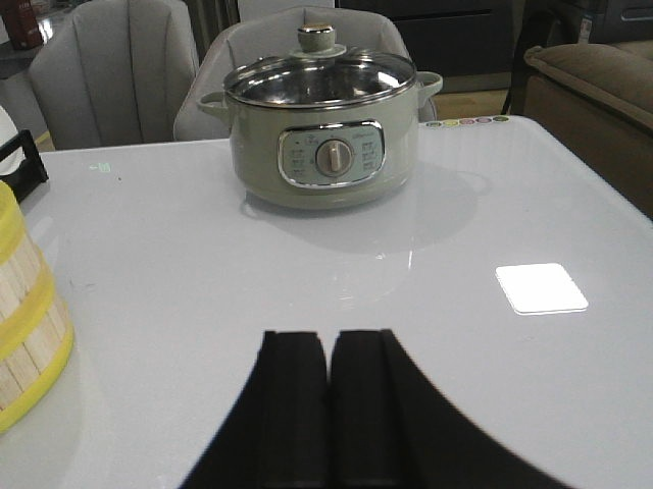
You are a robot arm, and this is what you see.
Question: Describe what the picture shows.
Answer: A pale green electric cooker with a glass lid stands on a white table, with a white square, a yellow-banded round object and grey chairs around, and dark gripper jaws in the foreground.

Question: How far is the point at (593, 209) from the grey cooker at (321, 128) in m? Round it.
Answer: 0.33 m

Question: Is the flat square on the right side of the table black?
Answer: No, it is white.

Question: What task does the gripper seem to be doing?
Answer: Unclear; perhaps approaching the items on the table.

